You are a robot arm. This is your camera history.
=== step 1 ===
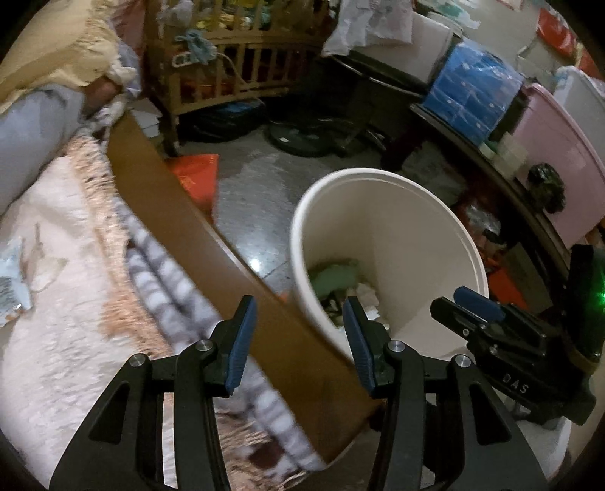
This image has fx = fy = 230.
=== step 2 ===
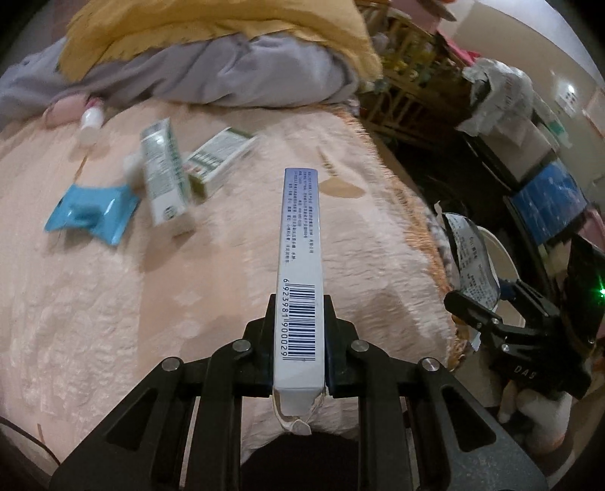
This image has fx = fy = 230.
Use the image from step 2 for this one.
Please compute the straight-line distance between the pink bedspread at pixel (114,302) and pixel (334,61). 48.3 centimetres
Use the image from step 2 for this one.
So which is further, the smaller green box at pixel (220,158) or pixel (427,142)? pixel (427,142)
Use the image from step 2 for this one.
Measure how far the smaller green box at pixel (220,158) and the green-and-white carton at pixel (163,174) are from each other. 8.7 centimetres
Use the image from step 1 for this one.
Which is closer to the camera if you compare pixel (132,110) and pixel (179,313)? pixel (179,313)
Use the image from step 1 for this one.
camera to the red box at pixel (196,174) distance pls 69.5 centimetres
